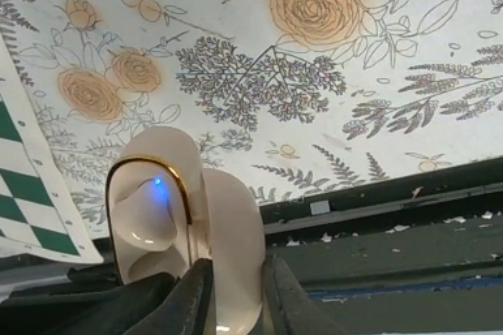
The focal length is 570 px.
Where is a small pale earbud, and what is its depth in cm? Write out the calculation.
Position in the image: (142, 223)
Edges: (136, 189), (148, 251)
Size in pixels = sqrt((148 - 136)^2 + (251 - 189)^2) = 63 px
Real size: about 1.7 cm
Distance = focal length * real size / size in pixels = 570 * 1.7 / 63 = 15.4 cm
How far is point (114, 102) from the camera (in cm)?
32.0
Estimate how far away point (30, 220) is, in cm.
46.8
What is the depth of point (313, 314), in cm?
10.1
